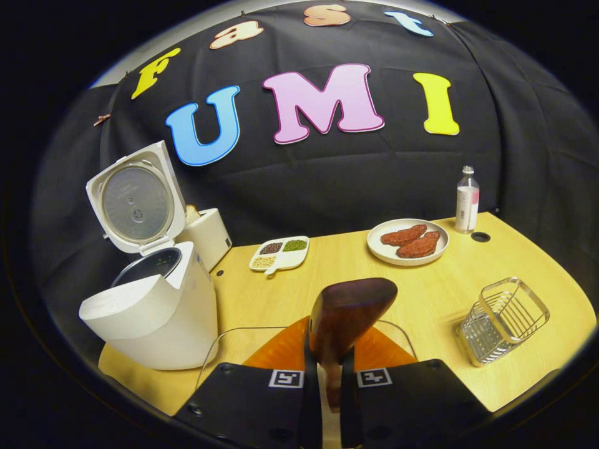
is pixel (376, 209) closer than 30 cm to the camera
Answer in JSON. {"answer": false}
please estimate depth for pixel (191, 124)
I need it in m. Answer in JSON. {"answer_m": 0.562}
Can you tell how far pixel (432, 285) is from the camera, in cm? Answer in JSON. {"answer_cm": 28.1}
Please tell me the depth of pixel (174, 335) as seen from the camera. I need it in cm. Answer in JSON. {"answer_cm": 17.2}
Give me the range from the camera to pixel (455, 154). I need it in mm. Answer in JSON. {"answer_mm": 526}
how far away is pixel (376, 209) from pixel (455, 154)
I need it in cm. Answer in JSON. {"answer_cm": 39.6}
